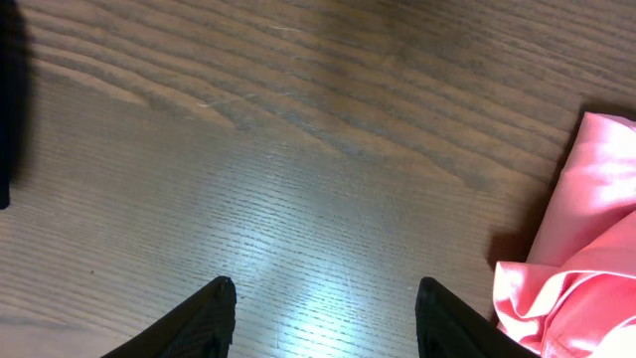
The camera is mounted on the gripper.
- jaw tip to the pink cloth at (563, 294) distance (mm): 171
